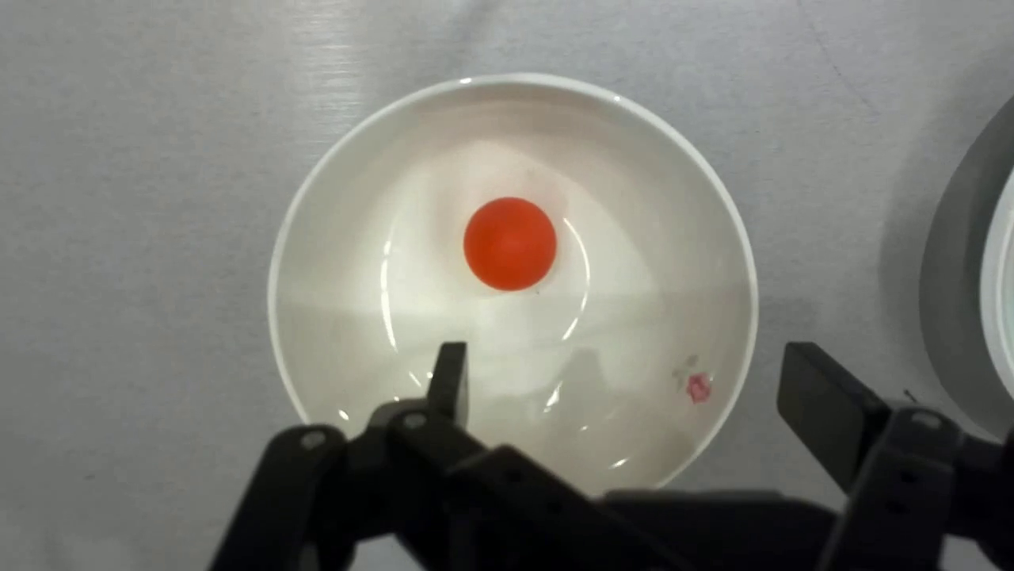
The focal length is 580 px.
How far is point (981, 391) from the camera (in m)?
0.297
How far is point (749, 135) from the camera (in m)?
0.266
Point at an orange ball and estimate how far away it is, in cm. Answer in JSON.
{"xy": [509, 243], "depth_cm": 24.0}
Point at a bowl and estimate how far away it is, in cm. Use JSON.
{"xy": [657, 198], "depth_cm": 23.3}
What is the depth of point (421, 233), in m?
0.264
